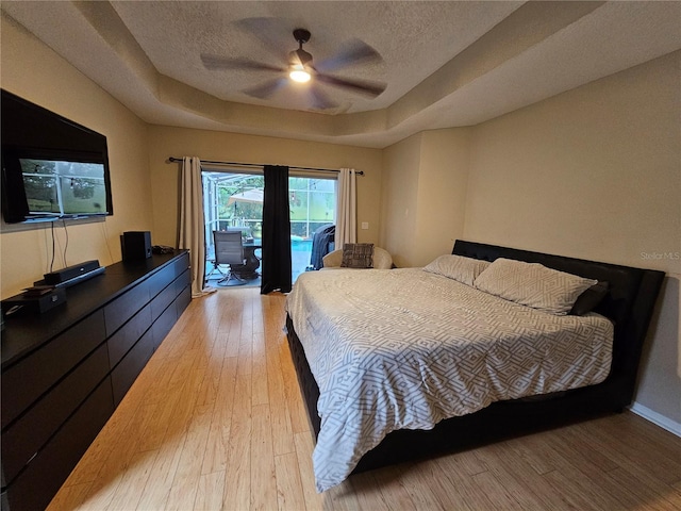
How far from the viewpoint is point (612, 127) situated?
2.09 m

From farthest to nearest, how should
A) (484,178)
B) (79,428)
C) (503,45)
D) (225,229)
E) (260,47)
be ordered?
(225,229)
(484,178)
(260,47)
(503,45)
(79,428)

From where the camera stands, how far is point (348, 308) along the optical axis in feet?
6.19

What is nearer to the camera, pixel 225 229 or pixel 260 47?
pixel 260 47

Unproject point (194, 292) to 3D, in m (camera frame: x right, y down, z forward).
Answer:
(-2.14, 0.54, 4.14)

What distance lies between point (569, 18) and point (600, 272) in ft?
5.42

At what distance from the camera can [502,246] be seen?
3.05 meters

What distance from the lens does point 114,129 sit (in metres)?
2.82

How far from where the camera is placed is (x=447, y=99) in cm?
260

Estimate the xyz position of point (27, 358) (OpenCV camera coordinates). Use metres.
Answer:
(-1.26, 0.41, 1.14)

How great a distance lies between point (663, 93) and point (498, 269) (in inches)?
59.7

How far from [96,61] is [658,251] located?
419 centimetres

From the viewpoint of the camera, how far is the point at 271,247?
441 cm

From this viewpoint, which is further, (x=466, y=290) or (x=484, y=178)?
(x=484, y=178)

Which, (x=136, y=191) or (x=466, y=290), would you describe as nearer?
(x=466, y=290)

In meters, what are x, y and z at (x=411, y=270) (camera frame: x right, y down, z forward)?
(0.81, 0.18, 3.24)

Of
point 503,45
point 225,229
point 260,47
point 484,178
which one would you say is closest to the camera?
point 503,45

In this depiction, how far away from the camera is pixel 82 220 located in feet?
7.54

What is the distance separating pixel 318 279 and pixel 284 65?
194 cm

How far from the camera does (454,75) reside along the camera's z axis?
7.87 ft

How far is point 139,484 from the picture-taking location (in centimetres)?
135

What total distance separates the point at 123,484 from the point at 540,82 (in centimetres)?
371

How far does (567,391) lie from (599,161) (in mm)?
1724
